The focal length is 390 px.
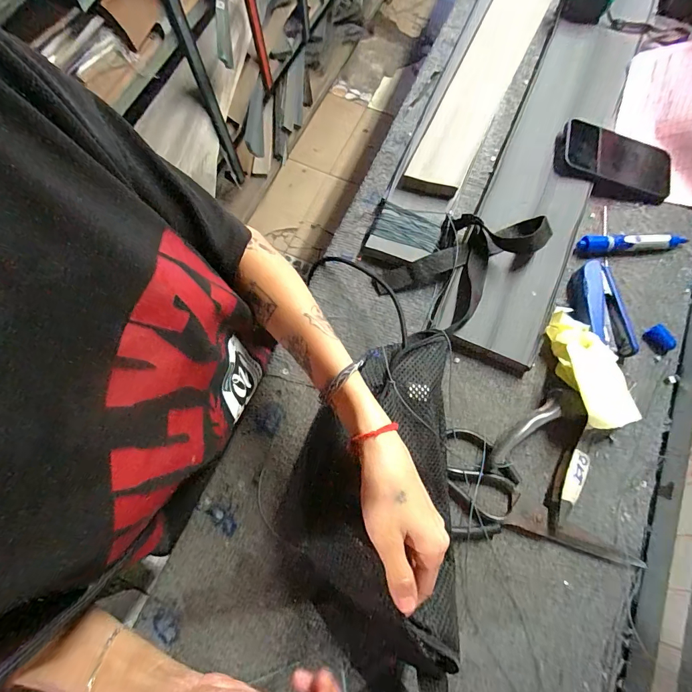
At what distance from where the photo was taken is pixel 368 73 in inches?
70.55

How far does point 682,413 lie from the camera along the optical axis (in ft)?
1.311

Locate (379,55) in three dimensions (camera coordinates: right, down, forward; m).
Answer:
(0.150, -1.289, 1.726)

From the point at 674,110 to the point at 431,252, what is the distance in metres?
0.365

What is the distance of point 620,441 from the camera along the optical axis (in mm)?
406

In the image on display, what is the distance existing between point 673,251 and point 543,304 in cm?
18.9

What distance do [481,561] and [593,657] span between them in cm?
12.2

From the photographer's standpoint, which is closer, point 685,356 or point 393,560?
point 393,560

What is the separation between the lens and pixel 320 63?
151.6 cm

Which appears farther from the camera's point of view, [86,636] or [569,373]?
[569,373]

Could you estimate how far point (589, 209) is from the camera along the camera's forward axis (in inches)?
19.03

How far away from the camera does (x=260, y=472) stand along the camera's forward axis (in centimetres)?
39.9

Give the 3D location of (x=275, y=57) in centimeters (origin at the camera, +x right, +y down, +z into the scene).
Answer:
(-21.2, -86.4, 116.8)

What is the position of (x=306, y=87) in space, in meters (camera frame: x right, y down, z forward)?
(-0.147, -0.973, 1.465)

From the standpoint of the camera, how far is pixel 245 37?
1039 mm

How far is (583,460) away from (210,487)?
36.8 cm

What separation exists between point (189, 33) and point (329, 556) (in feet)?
3.202

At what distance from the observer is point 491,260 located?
445 mm

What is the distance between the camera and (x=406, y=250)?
1.462ft

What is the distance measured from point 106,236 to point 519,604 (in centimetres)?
44.8

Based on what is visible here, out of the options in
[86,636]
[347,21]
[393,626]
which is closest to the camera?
[86,636]

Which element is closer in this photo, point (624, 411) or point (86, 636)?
point (86, 636)

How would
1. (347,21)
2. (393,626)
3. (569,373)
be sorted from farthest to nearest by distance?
(347,21)
(569,373)
(393,626)
